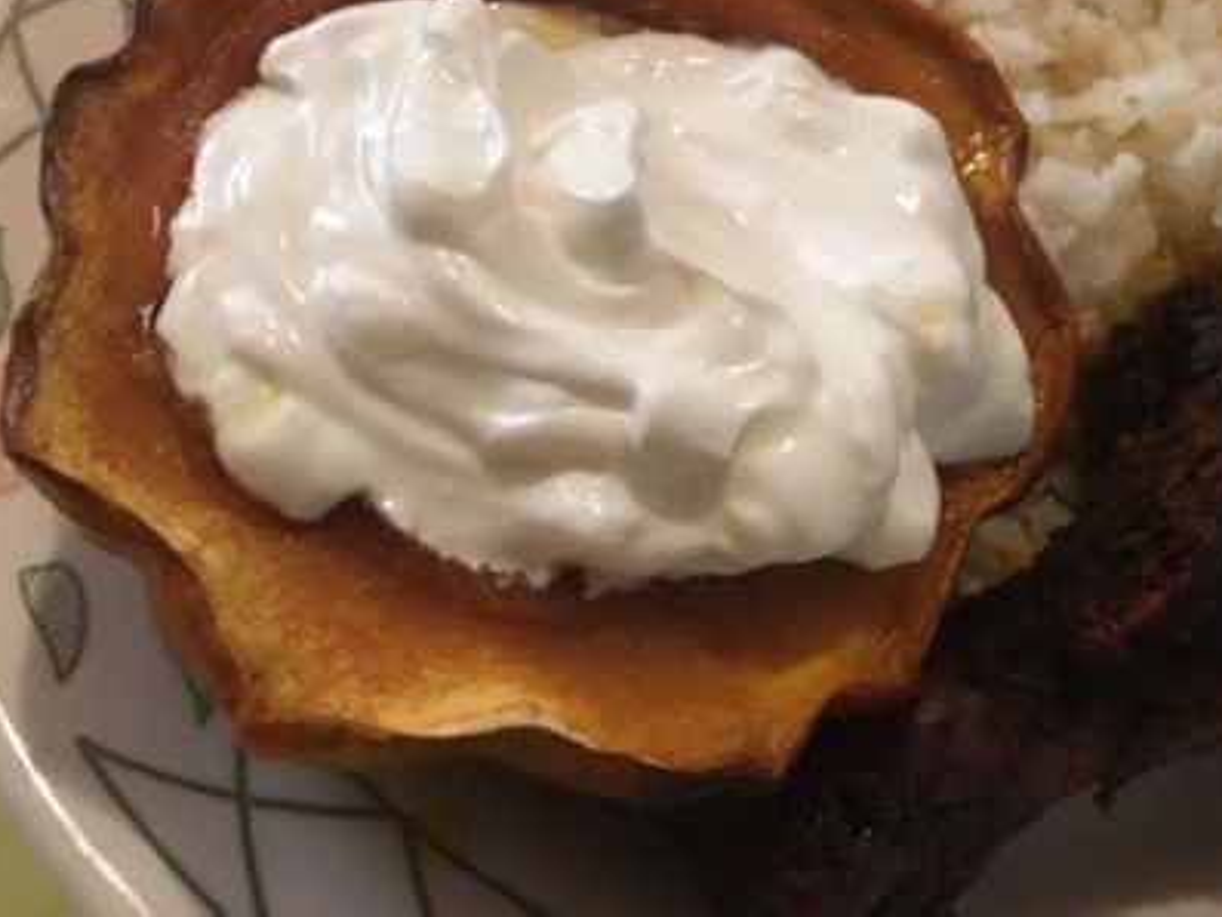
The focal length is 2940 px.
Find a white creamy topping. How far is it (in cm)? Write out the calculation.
Location: (586, 296)
Opposite edges: (173, 229), (1023, 370)
Apparent size = √((1023 − 173)² + (370 − 229)²) = 862 px
Actual size ≈ 10.2 cm
Depth = focal length × actual size / apparent size = 2940 × 10.2 / 862 = 34.8 cm
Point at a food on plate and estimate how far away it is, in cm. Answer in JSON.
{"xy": [355, 573], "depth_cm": 34.6}
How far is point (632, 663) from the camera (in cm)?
34.6
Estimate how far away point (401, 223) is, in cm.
34.4
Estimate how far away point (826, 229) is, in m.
0.36
